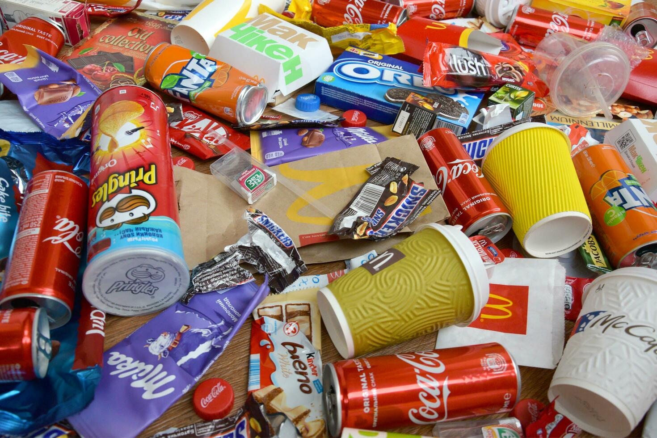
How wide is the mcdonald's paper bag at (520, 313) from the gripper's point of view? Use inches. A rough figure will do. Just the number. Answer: 5
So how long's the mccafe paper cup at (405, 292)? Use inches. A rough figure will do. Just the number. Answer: 5
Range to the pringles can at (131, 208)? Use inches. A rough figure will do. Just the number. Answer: 18
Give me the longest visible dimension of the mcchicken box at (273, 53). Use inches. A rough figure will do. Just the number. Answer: 5
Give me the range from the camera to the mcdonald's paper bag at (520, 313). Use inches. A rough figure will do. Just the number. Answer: 20
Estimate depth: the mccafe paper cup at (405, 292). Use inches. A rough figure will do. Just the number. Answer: 19
